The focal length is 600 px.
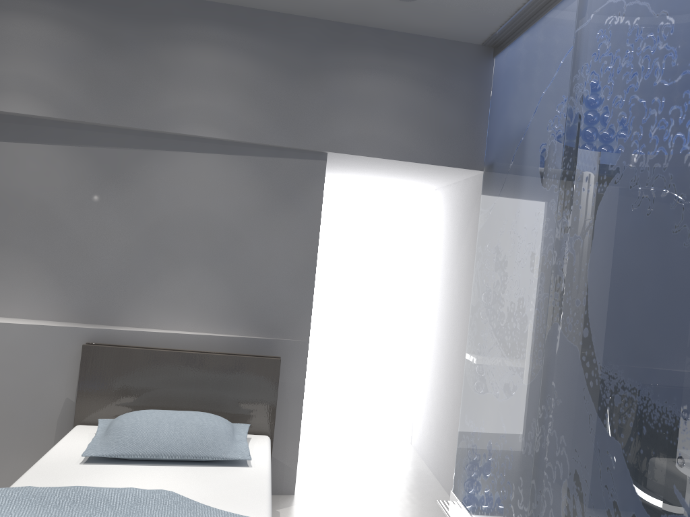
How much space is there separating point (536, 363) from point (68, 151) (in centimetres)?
267

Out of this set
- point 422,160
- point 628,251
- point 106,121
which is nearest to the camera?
point 628,251

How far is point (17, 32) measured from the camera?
10.4 ft

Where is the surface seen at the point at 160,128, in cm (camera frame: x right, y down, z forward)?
(-101, -71, 329)

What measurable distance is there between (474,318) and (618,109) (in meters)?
1.62

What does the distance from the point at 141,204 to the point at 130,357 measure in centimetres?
85

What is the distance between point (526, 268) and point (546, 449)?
2.75 ft

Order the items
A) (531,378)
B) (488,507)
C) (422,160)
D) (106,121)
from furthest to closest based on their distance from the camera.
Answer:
1. (422,160)
2. (106,121)
3. (488,507)
4. (531,378)

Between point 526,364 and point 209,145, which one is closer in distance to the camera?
point 526,364

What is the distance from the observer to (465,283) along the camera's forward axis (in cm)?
375

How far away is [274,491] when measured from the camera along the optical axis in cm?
345

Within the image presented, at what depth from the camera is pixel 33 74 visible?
10.4 feet

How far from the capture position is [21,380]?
3108mm

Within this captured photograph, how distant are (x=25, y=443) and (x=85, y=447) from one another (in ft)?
2.04

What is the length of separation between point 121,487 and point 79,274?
4.55 feet

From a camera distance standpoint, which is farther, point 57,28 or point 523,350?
point 57,28

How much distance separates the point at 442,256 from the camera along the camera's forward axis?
431 centimetres

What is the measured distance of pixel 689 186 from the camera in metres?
1.75

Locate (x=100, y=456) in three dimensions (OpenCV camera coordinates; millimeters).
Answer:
(-1044, 846, 2548)

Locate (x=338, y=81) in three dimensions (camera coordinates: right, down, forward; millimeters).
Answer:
(-37, -1018, 3438)

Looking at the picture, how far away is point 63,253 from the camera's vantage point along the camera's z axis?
3.29 metres

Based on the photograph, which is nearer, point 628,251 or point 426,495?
point 628,251

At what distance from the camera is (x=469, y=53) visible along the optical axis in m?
3.56
